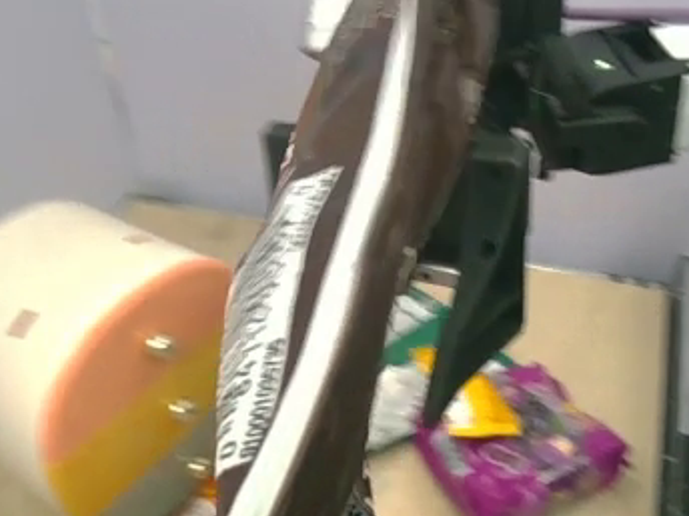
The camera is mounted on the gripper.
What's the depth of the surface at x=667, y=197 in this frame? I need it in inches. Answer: around 35.2 in
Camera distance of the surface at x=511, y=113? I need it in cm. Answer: around 42.2 cm
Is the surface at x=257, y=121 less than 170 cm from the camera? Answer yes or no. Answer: yes
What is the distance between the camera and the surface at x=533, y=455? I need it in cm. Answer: around 66.6 cm
